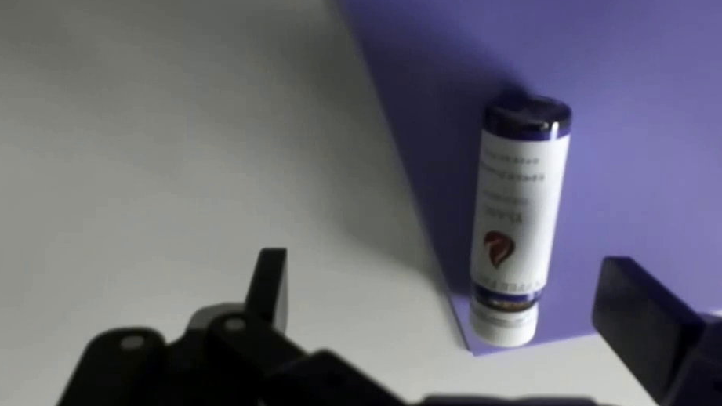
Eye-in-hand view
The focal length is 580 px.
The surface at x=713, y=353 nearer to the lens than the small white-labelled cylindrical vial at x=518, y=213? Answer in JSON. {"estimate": true}
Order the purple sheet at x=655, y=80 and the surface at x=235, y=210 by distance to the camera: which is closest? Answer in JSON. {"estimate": "purple sheet at x=655, y=80"}
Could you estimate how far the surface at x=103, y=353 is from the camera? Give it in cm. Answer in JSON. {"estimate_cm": 10.2}
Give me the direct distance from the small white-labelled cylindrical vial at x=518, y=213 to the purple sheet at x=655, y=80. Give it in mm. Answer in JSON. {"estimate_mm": 55}
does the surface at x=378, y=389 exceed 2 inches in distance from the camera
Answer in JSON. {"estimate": true}
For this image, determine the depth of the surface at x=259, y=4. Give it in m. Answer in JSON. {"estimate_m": 0.172}
